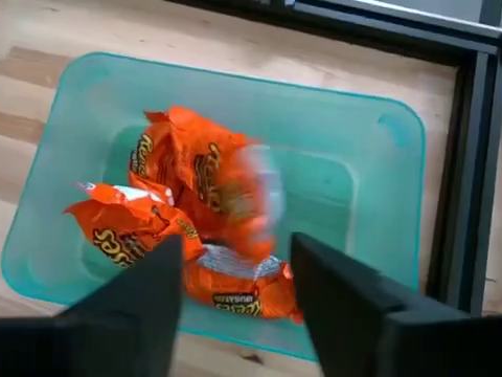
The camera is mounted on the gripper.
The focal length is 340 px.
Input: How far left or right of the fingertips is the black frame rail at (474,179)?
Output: Roughly 155 mm to the right.
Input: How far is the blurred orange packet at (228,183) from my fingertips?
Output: The gap is 80 mm.
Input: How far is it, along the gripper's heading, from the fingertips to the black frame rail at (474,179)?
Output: Around 103 mm forward.
